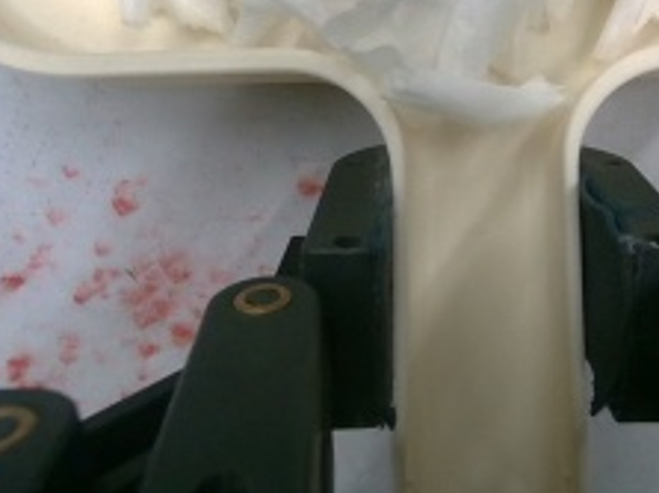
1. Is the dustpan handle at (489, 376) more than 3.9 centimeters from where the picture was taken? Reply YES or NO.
YES
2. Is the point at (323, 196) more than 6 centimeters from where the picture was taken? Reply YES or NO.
YES
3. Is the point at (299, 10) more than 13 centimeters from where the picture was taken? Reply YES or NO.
NO
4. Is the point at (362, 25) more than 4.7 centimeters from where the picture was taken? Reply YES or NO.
YES
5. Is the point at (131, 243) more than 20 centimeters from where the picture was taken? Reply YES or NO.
NO
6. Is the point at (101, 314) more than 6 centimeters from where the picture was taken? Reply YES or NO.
YES
